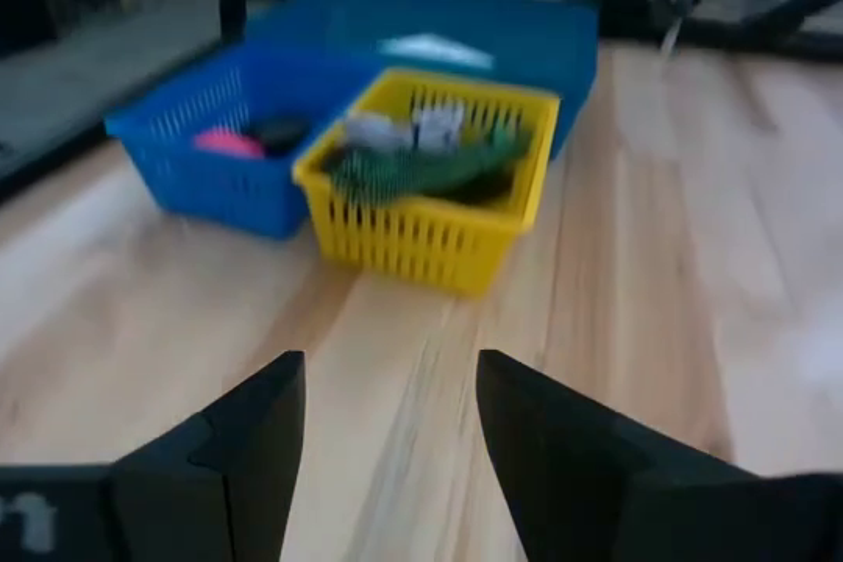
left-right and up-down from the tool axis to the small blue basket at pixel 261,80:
Left 8 cm; up 7 cm
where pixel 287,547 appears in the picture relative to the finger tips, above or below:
Below
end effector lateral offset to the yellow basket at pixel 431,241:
Right 3 cm
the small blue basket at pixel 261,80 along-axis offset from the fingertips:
31 cm
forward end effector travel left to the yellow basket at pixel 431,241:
14 cm
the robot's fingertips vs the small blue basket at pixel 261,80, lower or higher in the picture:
Lower
